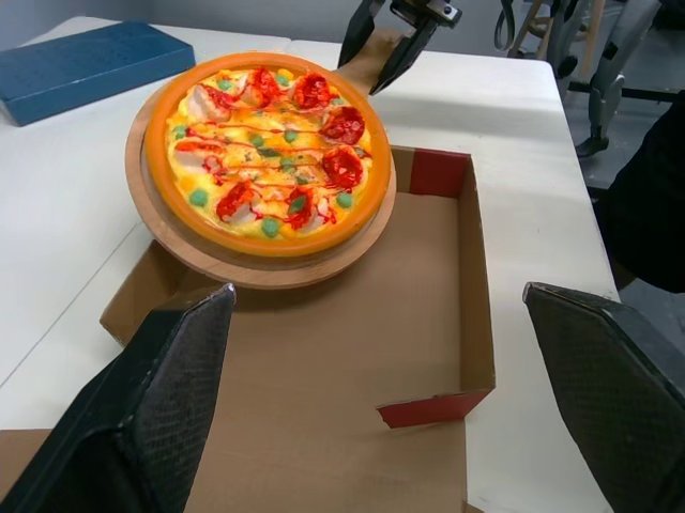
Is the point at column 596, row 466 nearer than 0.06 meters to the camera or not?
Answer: no
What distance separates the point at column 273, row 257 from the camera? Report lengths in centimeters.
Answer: 24.6 centimeters
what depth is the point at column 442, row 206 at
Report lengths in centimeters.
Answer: 36.5 centimeters
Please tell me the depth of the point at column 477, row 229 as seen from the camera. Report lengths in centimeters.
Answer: 28.3 centimeters
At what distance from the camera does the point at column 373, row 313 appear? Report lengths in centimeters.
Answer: 28.9 centimeters
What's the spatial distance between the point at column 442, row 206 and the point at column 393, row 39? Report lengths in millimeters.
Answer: 148 millimeters
